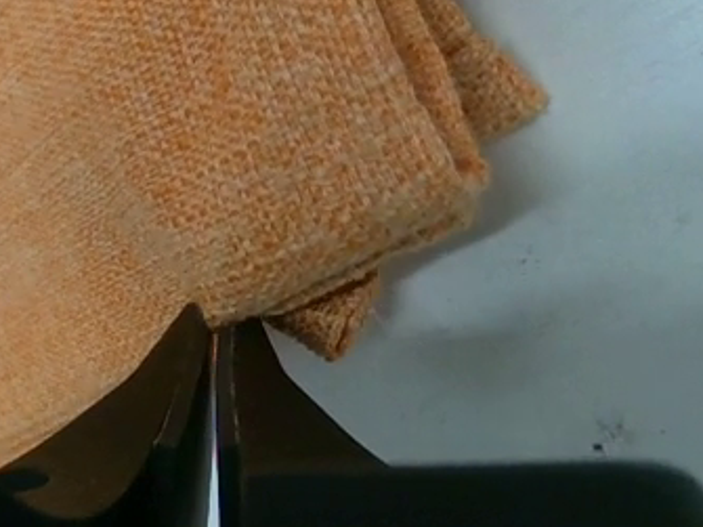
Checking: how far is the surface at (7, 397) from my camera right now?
20.3 centimeters
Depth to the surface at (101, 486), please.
7.0 centimeters
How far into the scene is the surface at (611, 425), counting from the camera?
13.2 centimeters
